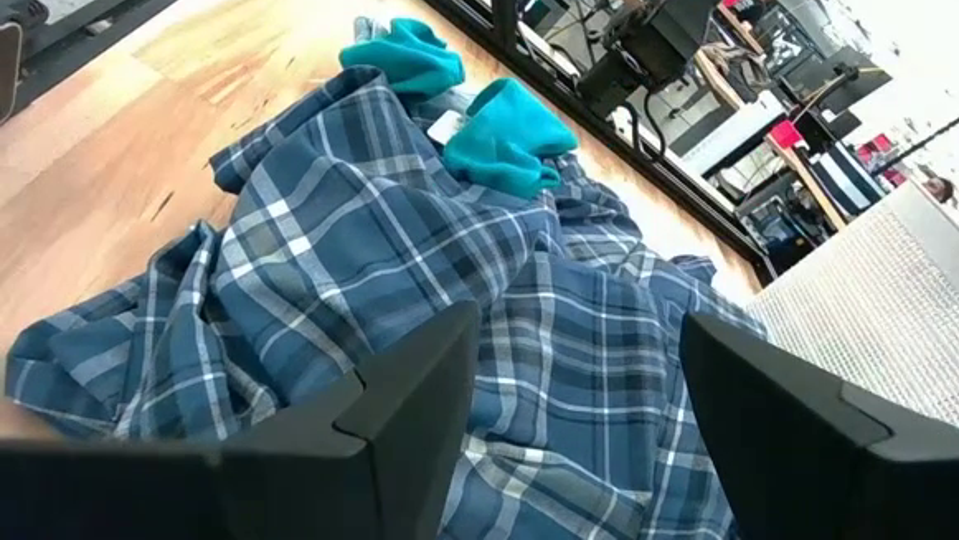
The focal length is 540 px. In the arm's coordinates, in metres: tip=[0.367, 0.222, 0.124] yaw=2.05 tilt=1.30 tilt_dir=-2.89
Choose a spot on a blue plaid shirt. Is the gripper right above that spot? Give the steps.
Blue plaid shirt: at (415, 294)
Going straight down, the gripper lands at: (308, 533)
Offset right in the image ≈ -0.016 m, after correcting for the viewing angle (in raw pixels, the point is right of the landing spot)
Offset up in the image ≈ 0.037 m
Image right, in the arm's axes = (cos(yaw), sin(yaw)) = (cos(2.05), sin(2.05)) = (-0.461, 0.887)
Image up, in the arm's axes = (-sin(yaw), cos(yaw)) = (-0.887, -0.461)
Move = offset right × image right + offset up × image up = -0.016 × (-0.461, 0.887) + 0.037 × (-0.887, -0.461) = (-0.025, -0.031) m
Target = tip + move = (0.367, 0.222) + (-0.025, -0.031) = (0.342, 0.191) m
Length of the move = √((-0.025)² + (-0.031)²) = 0.040 m
Lined up (within 0.02 m)? 0.040 ≥ 0.02, so no
